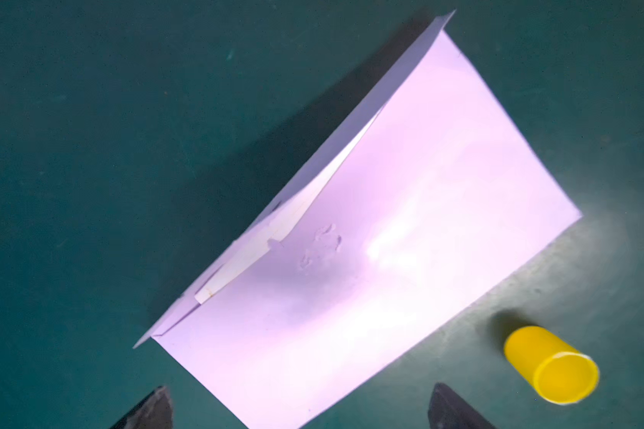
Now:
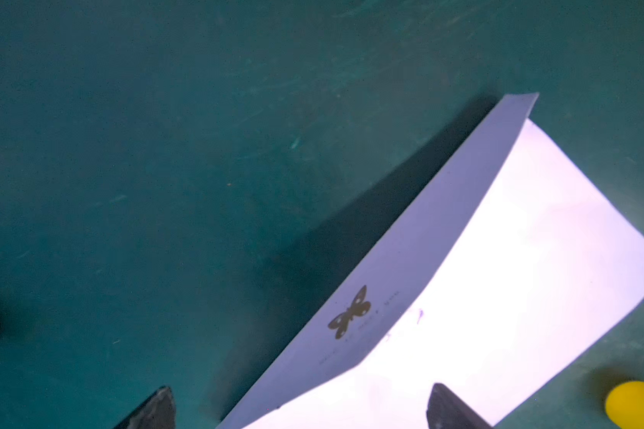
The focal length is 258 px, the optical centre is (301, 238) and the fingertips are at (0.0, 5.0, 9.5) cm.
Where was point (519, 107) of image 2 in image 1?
[440, 27]
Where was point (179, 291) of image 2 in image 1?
[117, 199]
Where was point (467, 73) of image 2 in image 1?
out of view
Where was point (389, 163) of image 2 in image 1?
[321, 84]
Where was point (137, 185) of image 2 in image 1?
[76, 85]
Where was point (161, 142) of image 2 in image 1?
[99, 40]
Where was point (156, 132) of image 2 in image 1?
[94, 29]
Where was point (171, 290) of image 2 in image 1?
[110, 197]
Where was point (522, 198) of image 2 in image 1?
[442, 130]
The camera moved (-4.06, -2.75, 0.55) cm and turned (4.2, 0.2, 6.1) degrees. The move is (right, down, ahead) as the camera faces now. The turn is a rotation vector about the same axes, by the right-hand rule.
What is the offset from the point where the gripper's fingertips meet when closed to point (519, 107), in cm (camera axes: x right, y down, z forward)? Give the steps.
Match in image 1: (440, 27)
Lens distortion: small
With the camera's turn undone = (440, 27) rotated by (-4.2, -0.2, -6.1) degrees = (410, 45)
Shift in x = 410 − 519 = -109 px
Pixels from centre = 410 − 301 = 109 px
Depth = (focal length × move right − pixels from centre × move ahead) ÷ shift = (258 × (-4.06) − 109 × 0.55) ÷ (-109) = (-1047.48 − 59.95) ÷ (-109) = -1107.43 ÷ (-109) = 10.2 cm
Right of the camera ≈ 8.6 cm
Down from the camera ≈ -4.9 cm
Offset = (right, down, depth) − fingertips = (8.6, -4.9, 10.2) − (0.0, 5.0, 9.5) = (8.6, -9.9, 0.7) cm
If I closed now, would that point be between the fingertips? no
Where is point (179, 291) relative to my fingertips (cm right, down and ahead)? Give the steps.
Match in image 1: (117, 199)
Lens distortion: small
With the camera's turn undone = (117, 199) rotated by (-4.2, -0.2, -6.1) degrees = (115, 238)
Shift in x = 115 − 179 = -64 px
Pixels from centre = 115 − 301 = -186 px
Depth = (focal length × move right − pixels from centre × move ahead) ÷ shift = (258 × (-4.06) − (-186) × 0.55) ÷ (-64) = (-1047.48 − (-102.3)) ÷ (-64) = -945.18 ÷ (-64) = 14.8 cm
Right of the camera = (x − centre x) × depth ÷ focal length = (179 − 301) × 14.8 ÷ 258 = -7.0 cm
Down from the camera = (y − centre y) × depth ÷ focal length = (291 − 238) × 14.8 ÷ 258 = 3.0 cm
Offset = (right, down, depth) − fingertips = (-7.0, 3.0, 14.8) − (0.0, 5.0, 9.5) = (-7.0, -2.0, 5.3) cm
If I closed now, would that point be between the fingertips? no
